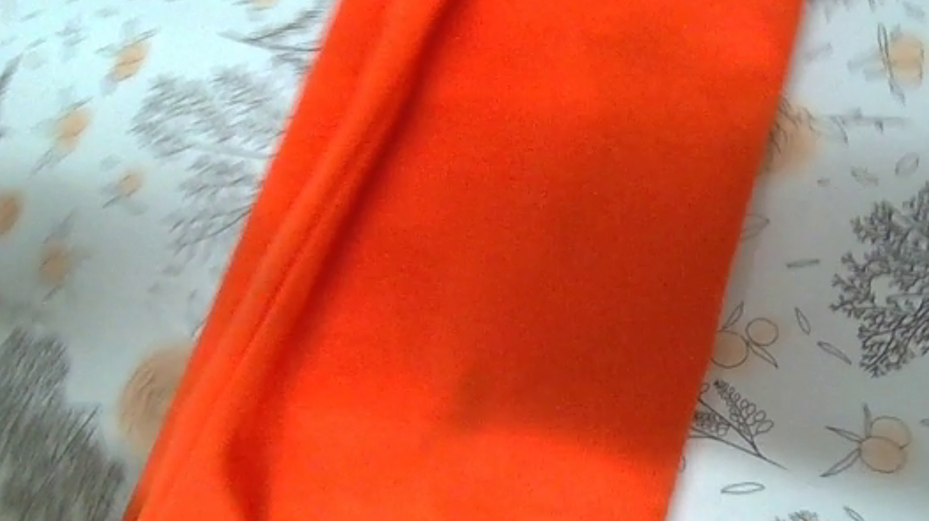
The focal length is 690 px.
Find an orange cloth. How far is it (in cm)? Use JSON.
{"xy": [430, 422], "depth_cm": 20.0}
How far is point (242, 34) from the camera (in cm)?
26.5
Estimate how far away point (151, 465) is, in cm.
21.3
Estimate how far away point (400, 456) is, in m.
0.199
